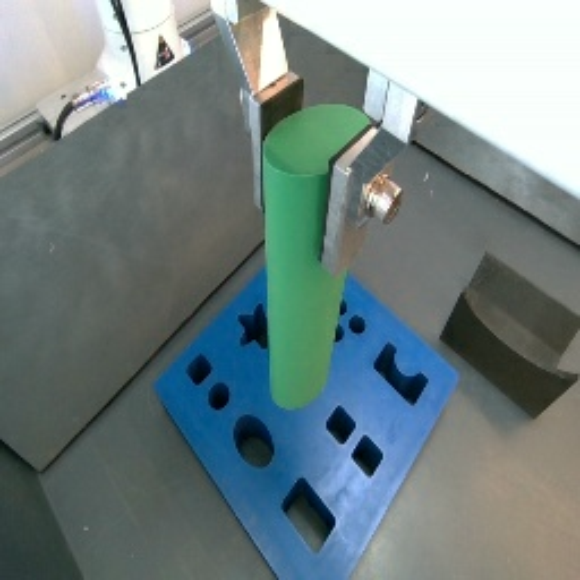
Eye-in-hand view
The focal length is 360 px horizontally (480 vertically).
1. I'm trying to figure out if the point at <331, 207> or the point at <57, 171> is closer to the camera. Which?
point at <331, 207>
2. depth of the point at <338, 438>
I need it in centimetres. Leave out the unit.
38.5
3. What's the distance from my viewpoint to the point at <186, 531> (centimetres)? Leave out the unit.
35.3
4. How far into the scene is the point at <350, 132>, counting from the camera (centimetres)? Leave out the unit.
13.3
5. Measure how far the point at <331, 207> and the point at <322, 327> are from each other. I need it in centimetres. Leave out the unit.
6.9
6. Which one is more distant from the lens: the point at <322, 327> or the point at <490, 513>?
point at <490, 513>
7. Roughly how far is the point at <57, 171> from the point at <338, 438> in the actual scene (centimetres)? Leave out the unit.
36.9
